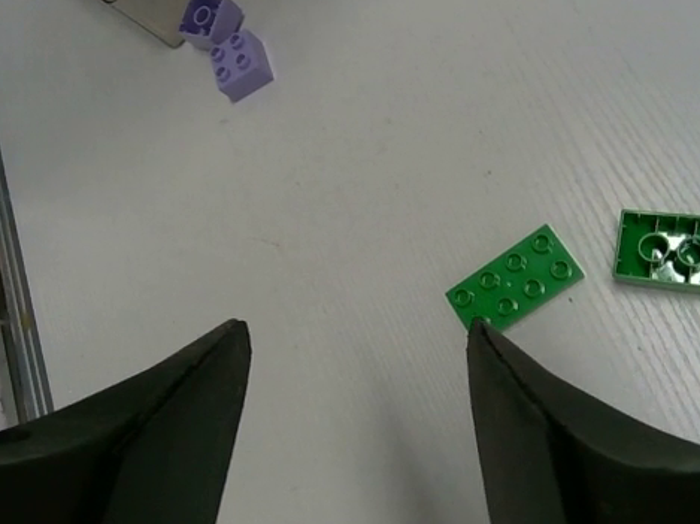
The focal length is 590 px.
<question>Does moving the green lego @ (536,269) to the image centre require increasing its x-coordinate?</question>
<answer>no</answer>
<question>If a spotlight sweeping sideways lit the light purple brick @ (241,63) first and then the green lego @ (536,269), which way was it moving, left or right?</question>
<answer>right</answer>
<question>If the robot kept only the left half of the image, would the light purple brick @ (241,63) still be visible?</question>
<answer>yes</answer>
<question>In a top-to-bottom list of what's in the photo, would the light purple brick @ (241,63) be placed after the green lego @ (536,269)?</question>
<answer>no</answer>
